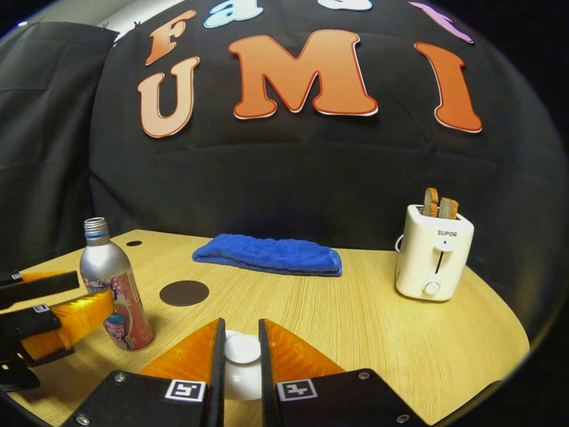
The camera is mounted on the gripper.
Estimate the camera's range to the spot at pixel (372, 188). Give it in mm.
525
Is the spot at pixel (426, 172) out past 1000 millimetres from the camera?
no
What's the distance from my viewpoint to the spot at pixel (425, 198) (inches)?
16.5
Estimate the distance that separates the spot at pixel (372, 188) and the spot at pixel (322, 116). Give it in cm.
22.9
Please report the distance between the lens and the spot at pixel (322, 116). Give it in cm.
50.0
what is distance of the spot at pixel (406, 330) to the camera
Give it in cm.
25.7
